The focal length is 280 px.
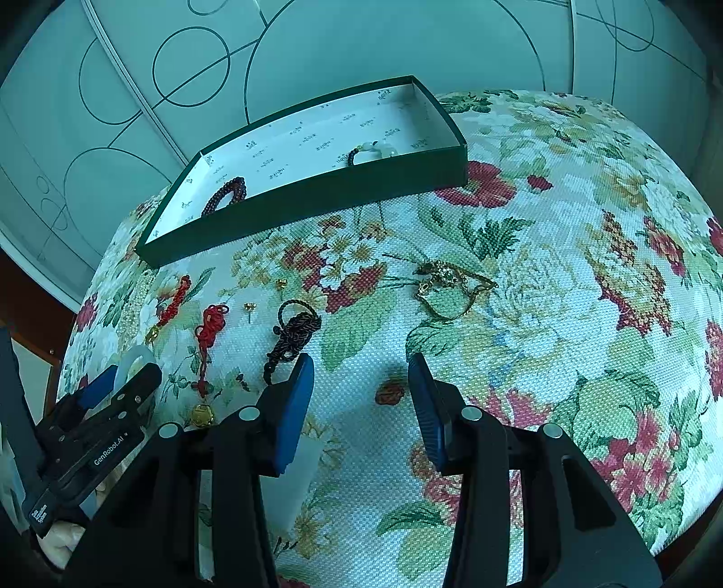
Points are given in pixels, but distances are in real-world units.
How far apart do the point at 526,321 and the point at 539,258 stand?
4.4cm

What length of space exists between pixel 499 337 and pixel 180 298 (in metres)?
0.239

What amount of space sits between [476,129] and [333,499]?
0.315 meters

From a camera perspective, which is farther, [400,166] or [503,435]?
[400,166]

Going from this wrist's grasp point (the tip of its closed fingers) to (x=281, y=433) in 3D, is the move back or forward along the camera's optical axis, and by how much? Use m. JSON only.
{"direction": "back", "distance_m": 0.057}

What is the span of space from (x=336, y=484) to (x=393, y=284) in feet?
0.364

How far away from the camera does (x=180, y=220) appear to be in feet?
0.950

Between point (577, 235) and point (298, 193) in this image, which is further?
point (298, 193)

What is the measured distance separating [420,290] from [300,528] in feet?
0.463

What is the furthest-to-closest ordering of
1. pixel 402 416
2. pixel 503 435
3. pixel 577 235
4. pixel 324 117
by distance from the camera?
pixel 324 117
pixel 577 235
pixel 402 416
pixel 503 435

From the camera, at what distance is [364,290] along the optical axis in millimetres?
162

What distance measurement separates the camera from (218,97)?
1.054 feet

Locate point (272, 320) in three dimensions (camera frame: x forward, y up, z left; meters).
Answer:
(0.169, -0.018, 0.056)

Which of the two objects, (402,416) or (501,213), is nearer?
(402,416)

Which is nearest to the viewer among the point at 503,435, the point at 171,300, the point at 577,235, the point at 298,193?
the point at 503,435

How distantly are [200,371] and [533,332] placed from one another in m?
0.199

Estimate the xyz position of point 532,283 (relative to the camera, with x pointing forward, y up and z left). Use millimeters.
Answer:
(133, 5, -95)

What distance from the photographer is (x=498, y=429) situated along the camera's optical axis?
0.222 feet

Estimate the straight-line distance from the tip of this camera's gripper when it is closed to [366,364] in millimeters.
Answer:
8

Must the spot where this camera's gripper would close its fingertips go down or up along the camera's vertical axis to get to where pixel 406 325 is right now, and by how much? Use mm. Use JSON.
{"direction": "up", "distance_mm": 19}

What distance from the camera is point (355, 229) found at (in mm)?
191

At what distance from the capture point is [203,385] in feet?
0.504

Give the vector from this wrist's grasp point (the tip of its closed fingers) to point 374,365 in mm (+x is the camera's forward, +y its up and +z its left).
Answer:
(6, 0, -5)

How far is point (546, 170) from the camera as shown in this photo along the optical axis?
0.176 metres

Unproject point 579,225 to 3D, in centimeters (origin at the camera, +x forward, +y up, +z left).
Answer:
(14.3, 4.5, -14.7)

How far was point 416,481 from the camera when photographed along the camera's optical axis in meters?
0.100

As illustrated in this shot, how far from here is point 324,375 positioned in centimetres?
14.0
